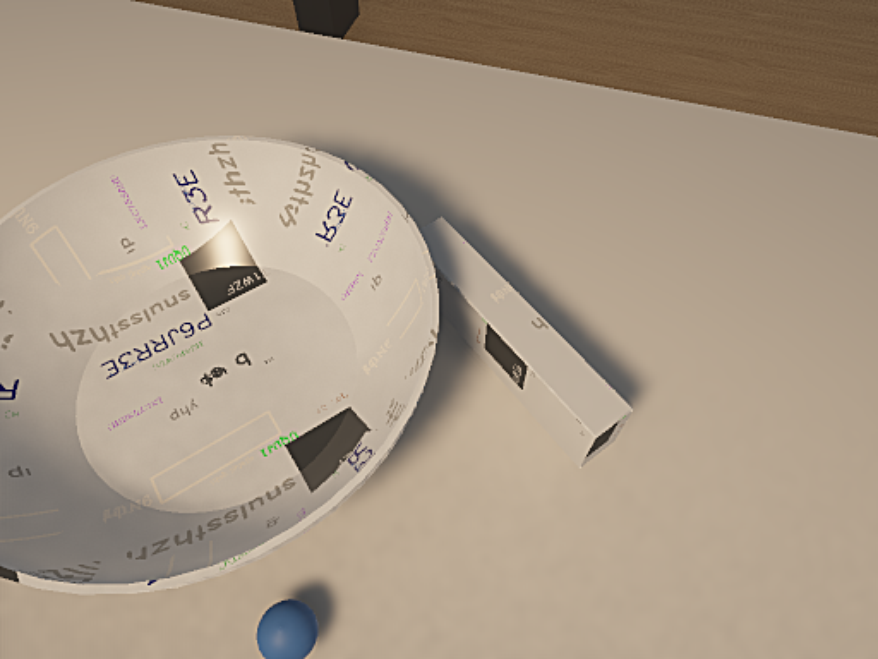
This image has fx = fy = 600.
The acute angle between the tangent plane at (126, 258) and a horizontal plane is 46 degrees.
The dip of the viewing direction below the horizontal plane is 58 degrees.
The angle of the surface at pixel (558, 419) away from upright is 0 degrees.
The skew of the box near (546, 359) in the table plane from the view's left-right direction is 54 degrees.
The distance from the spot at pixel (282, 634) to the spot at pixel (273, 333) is 161 millimetres.
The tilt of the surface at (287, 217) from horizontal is 49 degrees.
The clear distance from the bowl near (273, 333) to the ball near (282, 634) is 27 millimetres.
